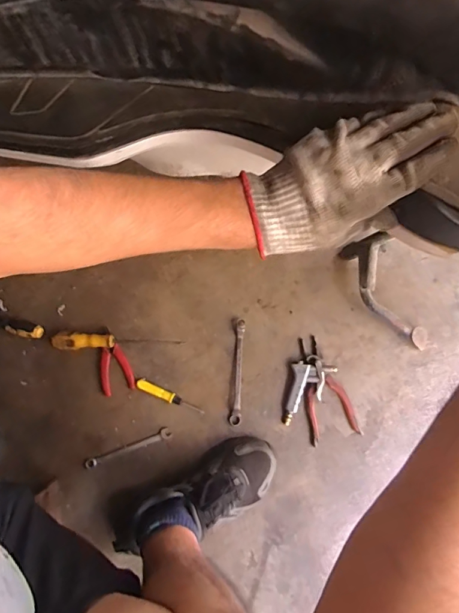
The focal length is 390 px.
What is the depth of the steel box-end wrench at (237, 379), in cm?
74.5
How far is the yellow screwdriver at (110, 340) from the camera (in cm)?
74.5
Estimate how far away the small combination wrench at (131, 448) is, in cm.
72.2
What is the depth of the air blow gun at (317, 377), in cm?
72.2
